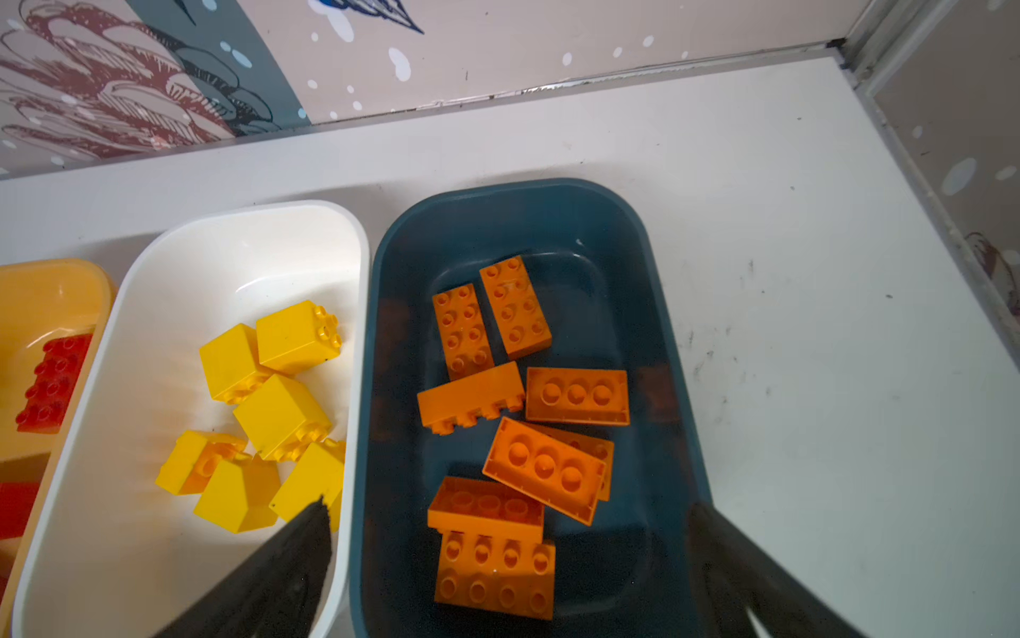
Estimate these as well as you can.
Suppose the orange brick located at column 533, row 461 gets packed so it sits right over the yellow brick located at column 299, row 340. In the photo, does the orange brick located at column 533, row 461 move left or right? -> left
If the gripper is at the image centre, which way, left or right, must it move in the image to get away from the yellow brick located at column 299, row 340? -> right
